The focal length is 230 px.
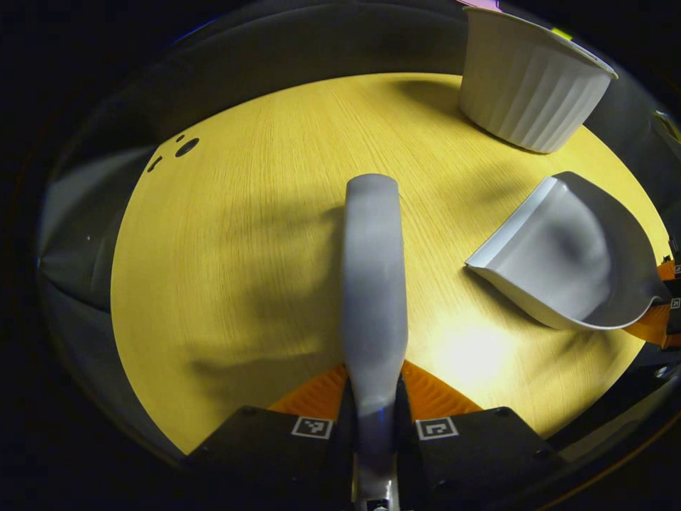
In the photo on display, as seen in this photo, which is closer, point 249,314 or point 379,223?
point 379,223

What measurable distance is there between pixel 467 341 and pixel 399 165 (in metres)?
0.194

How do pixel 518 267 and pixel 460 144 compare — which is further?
pixel 460 144

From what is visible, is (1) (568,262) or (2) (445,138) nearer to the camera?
(1) (568,262)

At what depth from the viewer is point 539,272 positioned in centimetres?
14.6

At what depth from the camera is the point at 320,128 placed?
246 millimetres

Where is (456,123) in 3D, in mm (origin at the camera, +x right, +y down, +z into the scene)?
(150, -211, 232)

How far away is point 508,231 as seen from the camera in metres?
0.167

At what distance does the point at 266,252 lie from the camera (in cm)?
18.7

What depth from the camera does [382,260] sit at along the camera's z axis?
0.356 ft

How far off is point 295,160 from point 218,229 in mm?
115

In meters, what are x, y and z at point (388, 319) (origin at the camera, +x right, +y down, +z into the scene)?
(0.021, 0.033, 0.097)

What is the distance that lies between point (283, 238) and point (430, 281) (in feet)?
0.417

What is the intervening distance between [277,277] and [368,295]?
0.325ft

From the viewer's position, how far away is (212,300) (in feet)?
0.585

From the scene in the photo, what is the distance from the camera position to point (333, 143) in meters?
0.230

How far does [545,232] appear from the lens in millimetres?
158
